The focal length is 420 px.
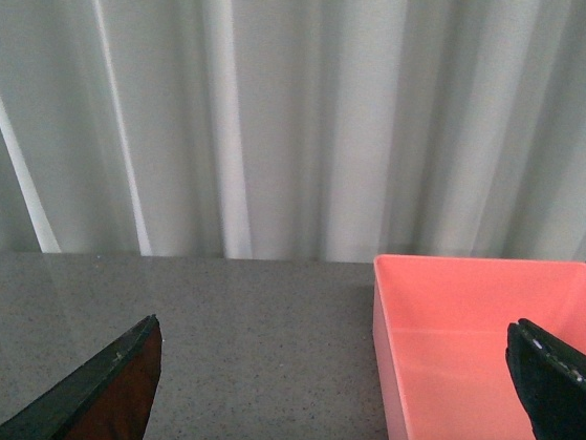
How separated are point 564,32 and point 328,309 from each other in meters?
0.47

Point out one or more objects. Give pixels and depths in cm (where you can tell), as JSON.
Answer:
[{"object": "pink bin", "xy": [480, 368]}, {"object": "pale curtain", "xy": [272, 114], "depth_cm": 57.9}]

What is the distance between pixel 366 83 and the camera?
547 mm

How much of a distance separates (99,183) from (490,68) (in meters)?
0.59

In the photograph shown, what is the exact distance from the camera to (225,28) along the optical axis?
1.667ft

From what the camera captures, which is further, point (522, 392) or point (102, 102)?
point (102, 102)

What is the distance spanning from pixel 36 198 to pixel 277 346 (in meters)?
0.44

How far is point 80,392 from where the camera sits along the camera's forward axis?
72mm

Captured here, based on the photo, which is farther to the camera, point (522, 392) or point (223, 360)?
point (223, 360)

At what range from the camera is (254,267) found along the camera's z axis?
0.67 meters

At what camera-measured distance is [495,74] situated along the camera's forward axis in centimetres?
51.8

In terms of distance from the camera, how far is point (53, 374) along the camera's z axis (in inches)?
18.20

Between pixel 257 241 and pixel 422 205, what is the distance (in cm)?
27.3

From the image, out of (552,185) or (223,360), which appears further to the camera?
(552,185)

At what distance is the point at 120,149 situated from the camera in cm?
59.7

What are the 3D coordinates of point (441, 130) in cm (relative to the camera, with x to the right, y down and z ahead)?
(21.5, -12.9, 60.7)

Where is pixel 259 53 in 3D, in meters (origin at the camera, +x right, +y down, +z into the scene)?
(-0.042, -0.210, 0.534)

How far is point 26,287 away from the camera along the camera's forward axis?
611 mm
